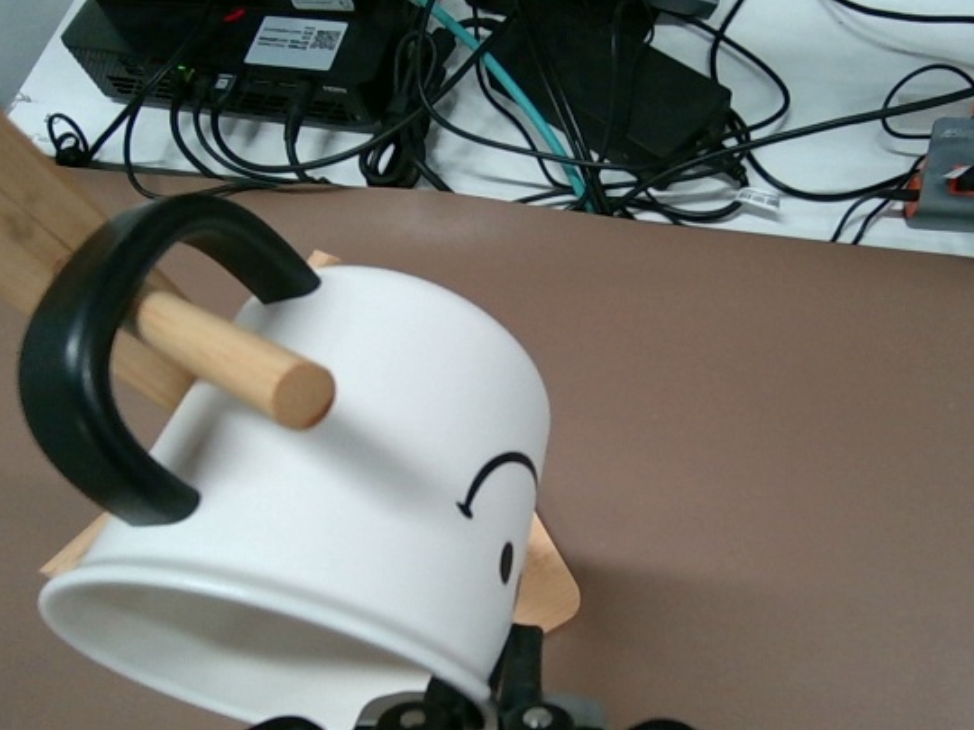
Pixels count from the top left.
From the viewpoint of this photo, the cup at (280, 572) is 11.5 centimeters away.
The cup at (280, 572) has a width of 9.7 centimeters.
